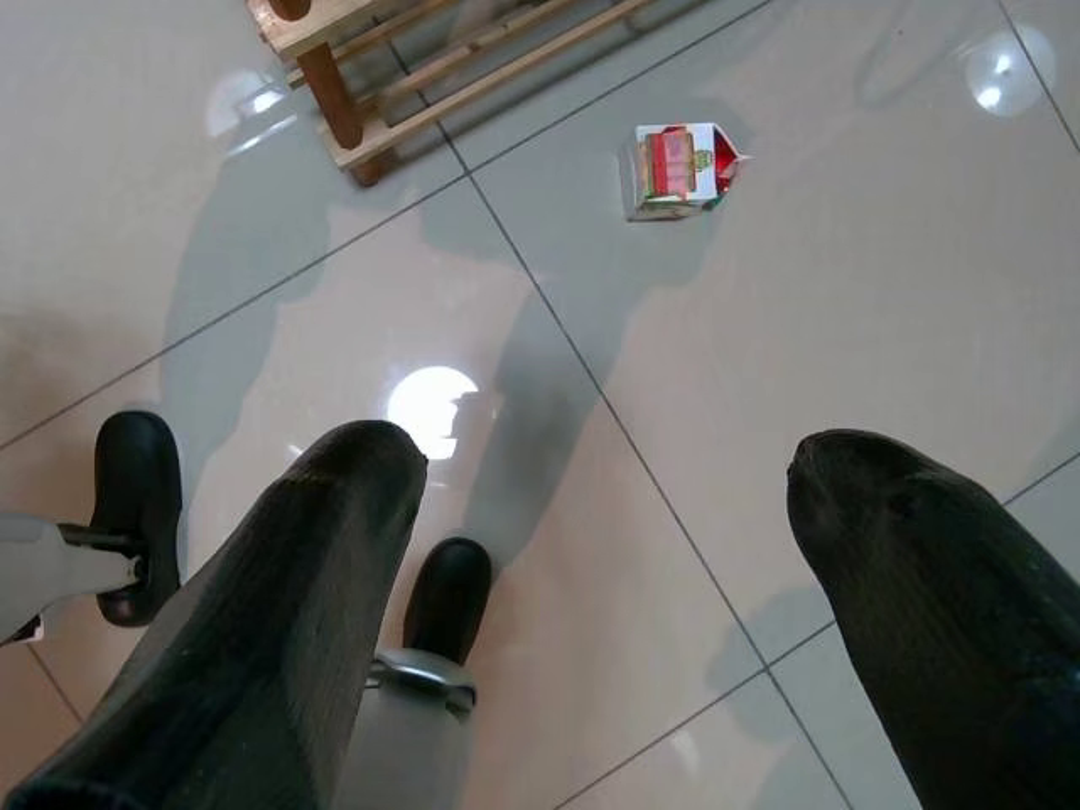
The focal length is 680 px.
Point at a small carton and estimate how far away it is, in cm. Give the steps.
Location: (677, 167)
Edge pixels: (622, 173), (738, 168)
Apparent span = sqrt((738 - 622)^2 + (173 - 168)^2) = 116 px
Real span ≈ 11.0 cm
Depth = focal length * real span / apparent span = 680 * 11.0 / 116 = 64.5 cm
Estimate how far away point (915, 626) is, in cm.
7.0
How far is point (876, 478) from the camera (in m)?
0.079
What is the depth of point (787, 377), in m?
0.692
